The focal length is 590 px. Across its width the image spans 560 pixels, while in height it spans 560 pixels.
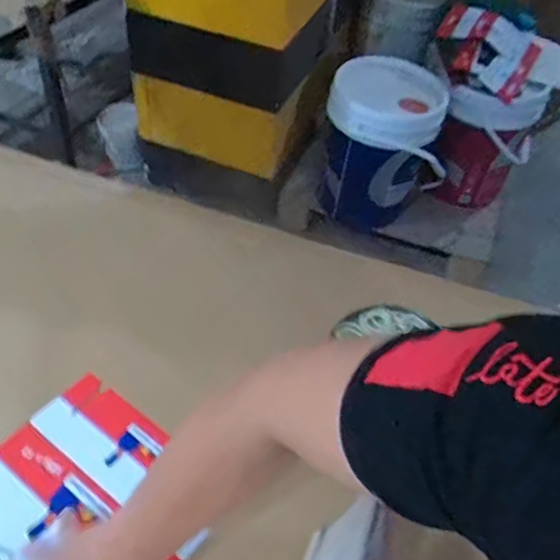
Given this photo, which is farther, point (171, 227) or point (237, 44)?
point (237, 44)

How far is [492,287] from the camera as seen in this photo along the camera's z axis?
1940 mm

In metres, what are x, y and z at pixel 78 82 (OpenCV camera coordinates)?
(-0.787, -0.771, 2.273)

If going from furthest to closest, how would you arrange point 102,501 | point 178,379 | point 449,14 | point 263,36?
point 449,14 > point 263,36 > point 178,379 > point 102,501

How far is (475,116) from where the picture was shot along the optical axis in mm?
1587

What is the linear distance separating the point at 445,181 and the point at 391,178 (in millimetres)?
161

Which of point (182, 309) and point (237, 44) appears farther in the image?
point (237, 44)

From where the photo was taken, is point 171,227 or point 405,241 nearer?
point 171,227

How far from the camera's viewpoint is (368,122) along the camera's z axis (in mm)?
1454

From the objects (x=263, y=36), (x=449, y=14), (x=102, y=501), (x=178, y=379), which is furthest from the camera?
(x=449, y=14)

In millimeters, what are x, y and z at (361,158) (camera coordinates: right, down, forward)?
(215, -319, 1548)

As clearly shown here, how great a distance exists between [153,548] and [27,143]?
5.620 ft

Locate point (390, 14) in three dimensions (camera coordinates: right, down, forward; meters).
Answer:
(0.343, -0.826, 1.827)

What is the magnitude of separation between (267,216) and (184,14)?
0.649 m

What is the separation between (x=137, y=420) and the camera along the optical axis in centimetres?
66.3

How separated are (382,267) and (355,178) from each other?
857 mm

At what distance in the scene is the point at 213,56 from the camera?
5.087 ft

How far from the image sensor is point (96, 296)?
2.762 ft

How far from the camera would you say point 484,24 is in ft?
5.651

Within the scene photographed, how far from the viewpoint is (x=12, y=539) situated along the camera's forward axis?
0.569 m

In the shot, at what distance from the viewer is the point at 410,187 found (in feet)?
5.428

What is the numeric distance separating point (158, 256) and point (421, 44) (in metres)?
1.332

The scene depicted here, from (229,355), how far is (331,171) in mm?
957
